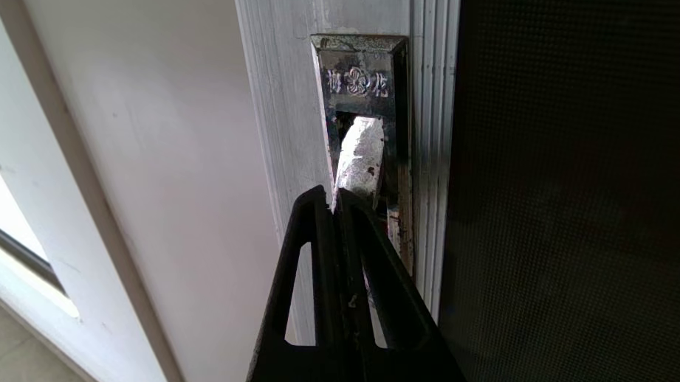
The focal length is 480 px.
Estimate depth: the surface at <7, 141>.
855 millimetres
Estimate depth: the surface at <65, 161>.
740 millimetres
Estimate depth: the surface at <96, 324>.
1162 millimetres
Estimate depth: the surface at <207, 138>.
524 millimetres
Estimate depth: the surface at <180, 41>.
467 millimetres
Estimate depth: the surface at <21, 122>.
758 millimetres
